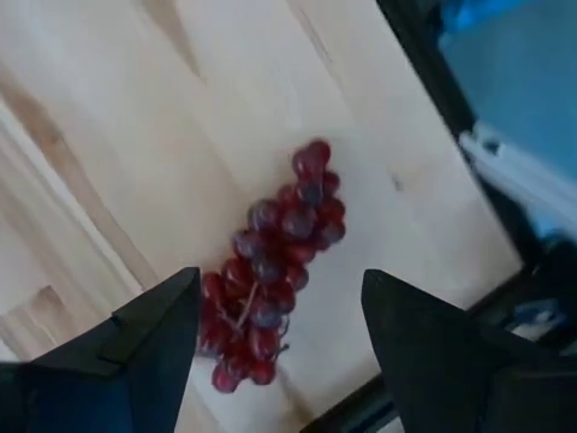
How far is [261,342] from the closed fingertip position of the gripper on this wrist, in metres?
0.14

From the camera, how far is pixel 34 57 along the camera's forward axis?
0.713 feet

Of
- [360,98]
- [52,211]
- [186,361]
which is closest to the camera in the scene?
[186,361]

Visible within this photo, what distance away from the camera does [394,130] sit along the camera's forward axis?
0.27 meters

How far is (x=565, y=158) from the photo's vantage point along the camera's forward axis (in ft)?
1.00

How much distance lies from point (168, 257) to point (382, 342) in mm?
179

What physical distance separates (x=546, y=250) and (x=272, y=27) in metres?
0.25

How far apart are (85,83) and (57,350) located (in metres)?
0.21

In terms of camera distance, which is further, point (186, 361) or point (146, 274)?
point (146, 274)

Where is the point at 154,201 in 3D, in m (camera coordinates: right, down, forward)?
(-0.085, -0.010, 0.240)

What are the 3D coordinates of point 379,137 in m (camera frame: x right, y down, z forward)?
(0.061, -0.053, 0.271)

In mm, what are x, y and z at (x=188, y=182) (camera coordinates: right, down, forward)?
(-64, -22, 244)

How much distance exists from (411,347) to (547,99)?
28.9 cm

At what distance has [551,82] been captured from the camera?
0.30 metres

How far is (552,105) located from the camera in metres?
0.30

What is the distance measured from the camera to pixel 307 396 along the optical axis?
0.28 m

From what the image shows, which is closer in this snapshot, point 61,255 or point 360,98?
point 61,255

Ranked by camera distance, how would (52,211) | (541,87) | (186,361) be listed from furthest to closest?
(541,87) > (52,211) > (186,361)

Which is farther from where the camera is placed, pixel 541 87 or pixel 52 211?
pixel 541 87

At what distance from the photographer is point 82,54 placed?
8.80 inches

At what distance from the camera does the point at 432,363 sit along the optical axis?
0.08 m

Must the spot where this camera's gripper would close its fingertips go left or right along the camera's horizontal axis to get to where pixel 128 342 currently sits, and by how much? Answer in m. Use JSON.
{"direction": "left", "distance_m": 0.027}

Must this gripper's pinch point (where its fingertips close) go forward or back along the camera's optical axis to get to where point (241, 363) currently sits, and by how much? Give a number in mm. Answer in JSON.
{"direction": "forward", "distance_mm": 128}

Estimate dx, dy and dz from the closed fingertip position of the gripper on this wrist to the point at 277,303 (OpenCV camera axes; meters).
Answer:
(-0.008, 0.033, 0.125)

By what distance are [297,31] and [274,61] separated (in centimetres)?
2.5

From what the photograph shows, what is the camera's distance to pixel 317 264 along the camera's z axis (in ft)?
0.88
